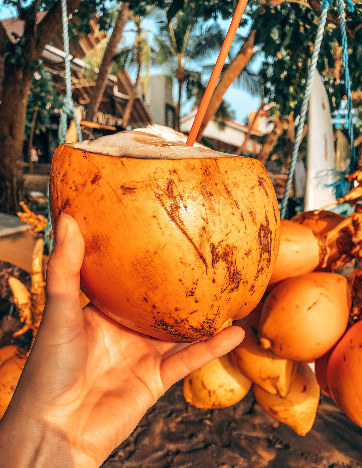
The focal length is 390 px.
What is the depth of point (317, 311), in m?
0.325
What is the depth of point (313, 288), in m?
0.336
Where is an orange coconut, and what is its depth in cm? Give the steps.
Location: (168, 230)
Edges: (53, 158), (263, 290)
Span in pixels = sqrt((263 - 53)^2 + (290 - 158)^2) = 248 px
Actual span: about 17.0 cm
Distance from the camera = focal length * actual span / span in pixels = 390 * 17.0 / 248 = 26.7 cm
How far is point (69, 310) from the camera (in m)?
0.301
